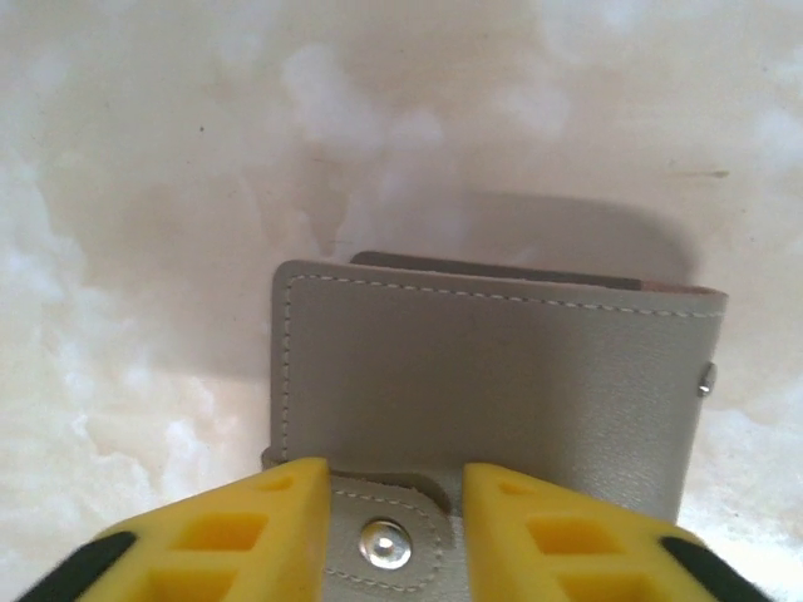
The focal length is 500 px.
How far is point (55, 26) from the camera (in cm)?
10.3
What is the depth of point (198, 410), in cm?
11.7
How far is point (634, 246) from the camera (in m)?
0.095
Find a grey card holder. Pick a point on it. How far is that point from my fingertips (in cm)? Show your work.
Where the fingertips would meet: at (397, 485), depth ≈ 9.4 cm
Grey card holder: at (419, 366), depth ≈ 8.5 cm
Ahead = object depth − fingertip depth = 8.5 − 9.4 = -0.9 cm
Right of the fingertips ≈ 0.4 cm
Down from the fingertips ≈ -2.4 cm
Total distance = √(ahead² + right² + down²) = √((-0.9)² + 0.4² + (-2.4)²) = 2.6 cm
